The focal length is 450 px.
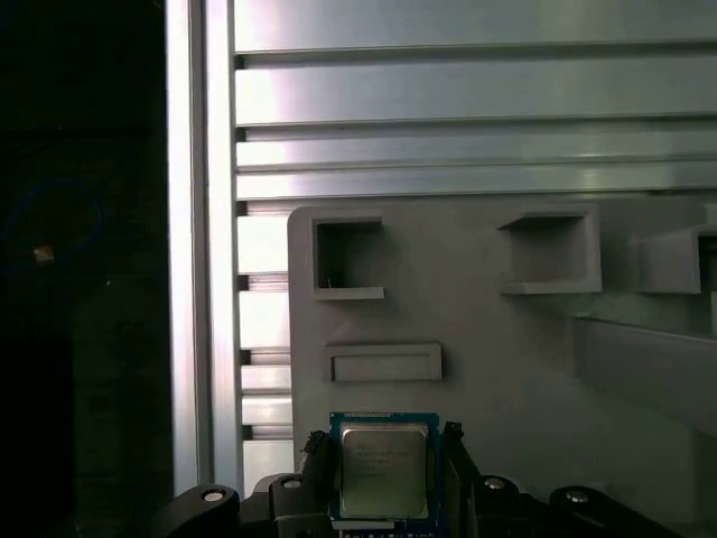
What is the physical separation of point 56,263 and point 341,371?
1178 millimetres

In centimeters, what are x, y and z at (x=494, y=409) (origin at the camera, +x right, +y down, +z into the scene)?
(7.1, 6.9, 22.8)

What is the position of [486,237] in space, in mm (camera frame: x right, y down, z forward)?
(67, -20, 230)

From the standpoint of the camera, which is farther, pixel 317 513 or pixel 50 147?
pixel 50 147

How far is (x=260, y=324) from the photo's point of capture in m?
0.239

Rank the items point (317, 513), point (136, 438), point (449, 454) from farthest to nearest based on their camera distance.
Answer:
point (136, 438)
point (449, 454)
point (317, 513)

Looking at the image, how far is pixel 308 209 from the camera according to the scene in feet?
0.764

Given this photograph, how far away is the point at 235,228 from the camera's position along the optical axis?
24.1cm

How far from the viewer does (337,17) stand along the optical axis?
9.45 inches

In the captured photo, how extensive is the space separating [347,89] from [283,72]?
36 mm

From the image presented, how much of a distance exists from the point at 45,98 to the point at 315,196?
1255 millimetres

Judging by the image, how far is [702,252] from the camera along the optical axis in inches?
8.31

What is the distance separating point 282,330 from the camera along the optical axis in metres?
0.238

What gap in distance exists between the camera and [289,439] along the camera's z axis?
9.31 inches

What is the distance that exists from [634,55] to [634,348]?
0.165 m

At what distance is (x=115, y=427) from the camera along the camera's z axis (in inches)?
43.48

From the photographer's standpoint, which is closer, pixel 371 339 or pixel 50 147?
pixel 371 339

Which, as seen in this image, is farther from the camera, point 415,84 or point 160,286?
point 160,286

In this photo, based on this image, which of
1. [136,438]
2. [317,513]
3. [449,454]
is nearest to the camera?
[317,513]

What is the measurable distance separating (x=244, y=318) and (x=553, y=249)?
0.164 meters

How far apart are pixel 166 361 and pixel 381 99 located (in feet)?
3.413

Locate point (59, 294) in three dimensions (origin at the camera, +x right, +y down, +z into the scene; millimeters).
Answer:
(-755, 48, 1117)

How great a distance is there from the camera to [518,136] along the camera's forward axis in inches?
9.37
